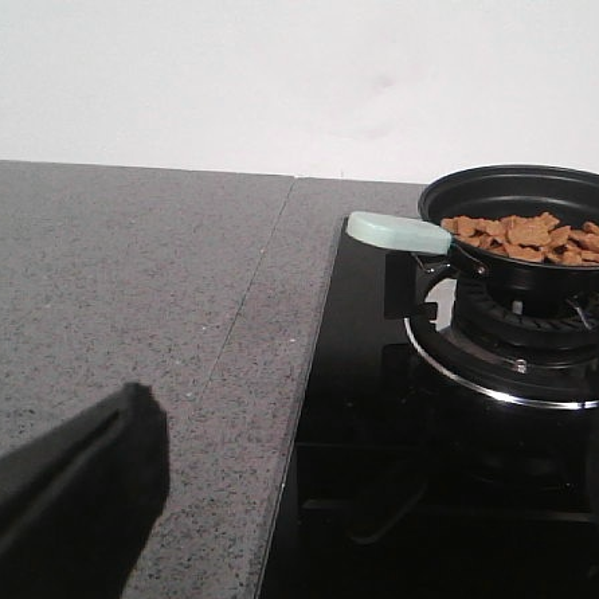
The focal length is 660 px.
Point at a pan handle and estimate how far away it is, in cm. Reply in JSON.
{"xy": [386, 231], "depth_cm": 32.6}
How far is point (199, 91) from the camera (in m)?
0.652
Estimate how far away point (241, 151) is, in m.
0.683
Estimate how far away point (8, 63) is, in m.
0.642
